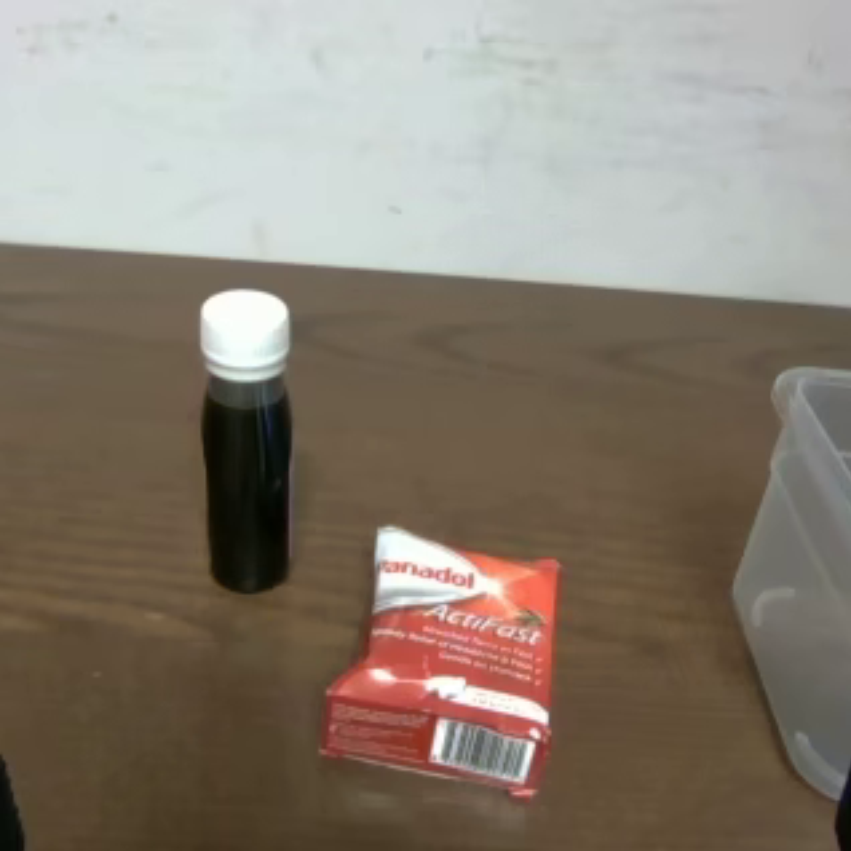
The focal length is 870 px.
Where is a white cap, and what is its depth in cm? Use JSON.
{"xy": [244, 317], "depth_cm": 28.9}
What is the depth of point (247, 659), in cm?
31.2
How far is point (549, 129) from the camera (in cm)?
52.8
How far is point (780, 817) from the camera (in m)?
0.284
